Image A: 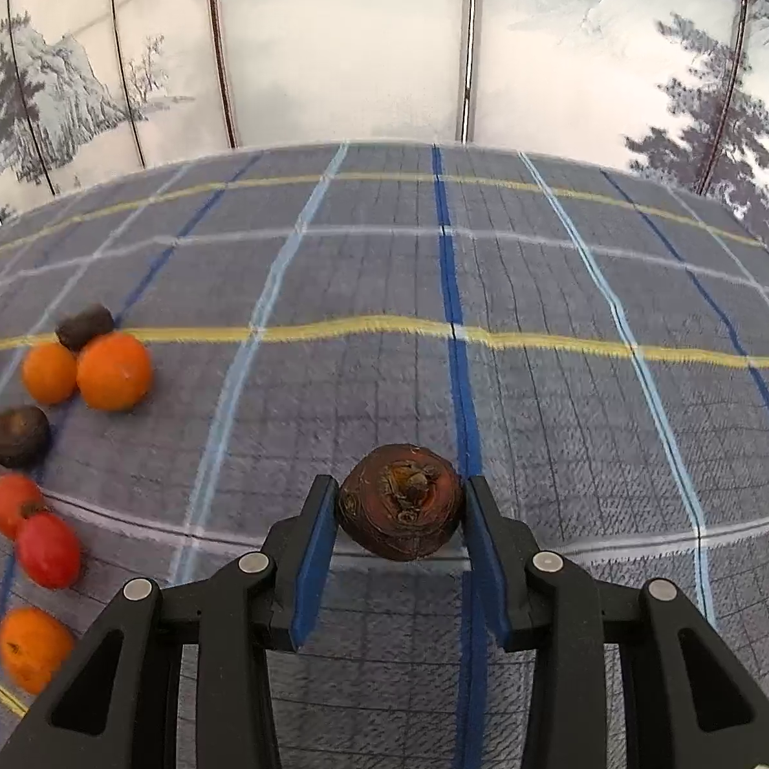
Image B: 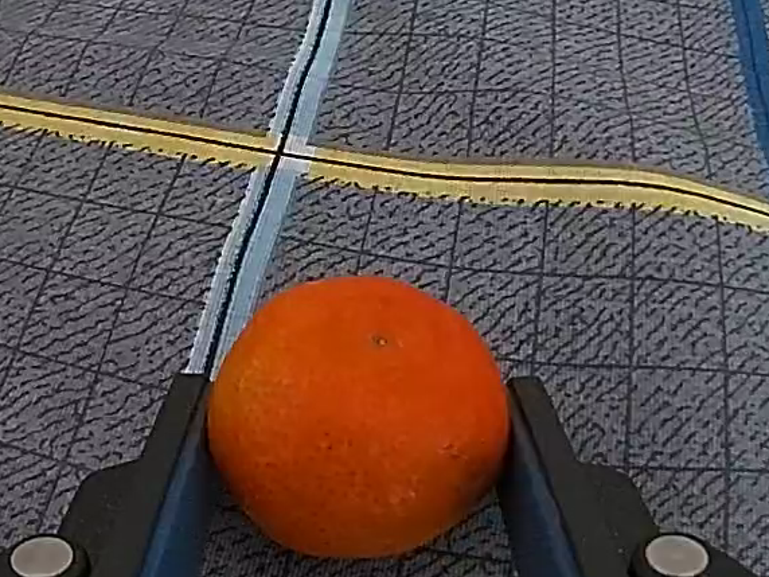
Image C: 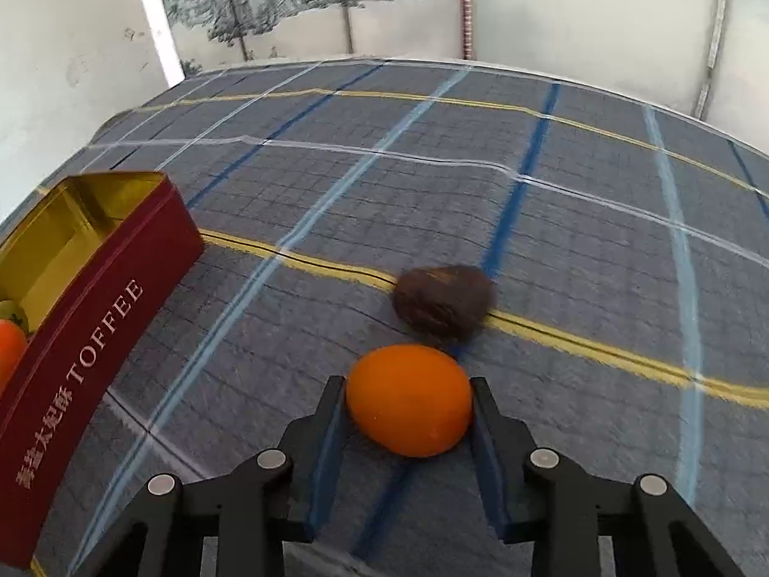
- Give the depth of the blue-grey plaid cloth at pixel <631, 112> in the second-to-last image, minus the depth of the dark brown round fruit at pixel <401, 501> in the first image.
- 6.6 cm
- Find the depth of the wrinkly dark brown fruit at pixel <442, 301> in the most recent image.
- 12.7 cm
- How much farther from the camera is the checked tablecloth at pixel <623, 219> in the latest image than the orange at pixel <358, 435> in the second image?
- 9.3 cm
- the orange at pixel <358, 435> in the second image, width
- 3.8 cm
